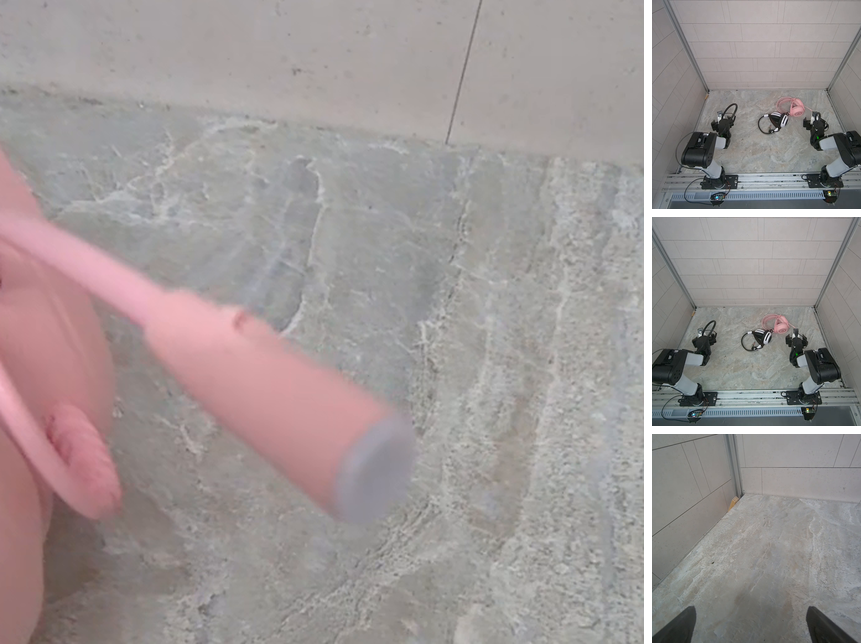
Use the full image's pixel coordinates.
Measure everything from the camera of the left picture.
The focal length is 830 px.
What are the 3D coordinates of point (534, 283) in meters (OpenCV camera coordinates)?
(0.091, -0.012, 0.358)

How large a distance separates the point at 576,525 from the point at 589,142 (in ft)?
0.99

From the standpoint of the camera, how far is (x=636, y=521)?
0.26m

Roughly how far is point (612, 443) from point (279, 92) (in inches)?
10.29

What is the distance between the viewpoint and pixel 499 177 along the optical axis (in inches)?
16.80

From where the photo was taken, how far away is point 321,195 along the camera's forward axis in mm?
381

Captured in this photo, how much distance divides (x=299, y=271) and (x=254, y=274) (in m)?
0.02

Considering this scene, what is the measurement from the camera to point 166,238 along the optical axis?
0.34 m

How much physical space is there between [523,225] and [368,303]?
108 millimetres

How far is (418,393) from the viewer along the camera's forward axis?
28.8 cm

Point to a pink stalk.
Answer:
[292,415]

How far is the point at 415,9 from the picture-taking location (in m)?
0.45

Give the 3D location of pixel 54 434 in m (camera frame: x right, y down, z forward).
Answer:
(-0.050, 0.021, 0.158)

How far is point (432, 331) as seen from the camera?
318 mm

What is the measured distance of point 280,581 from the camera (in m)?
0.22
